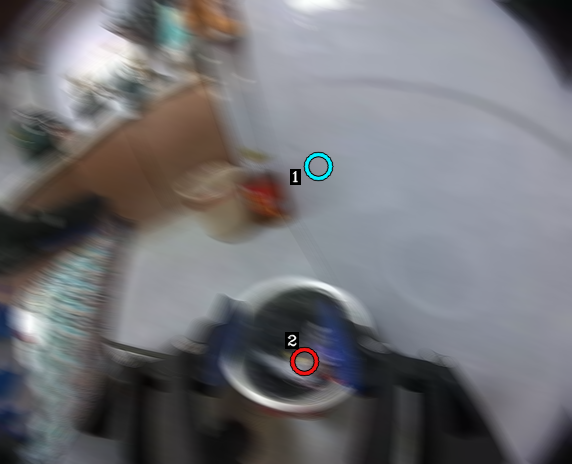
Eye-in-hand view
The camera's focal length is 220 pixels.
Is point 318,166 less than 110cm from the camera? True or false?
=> True
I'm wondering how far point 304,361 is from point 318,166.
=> Approximately 41.9cm
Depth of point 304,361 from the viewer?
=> Approximately 44.5cm
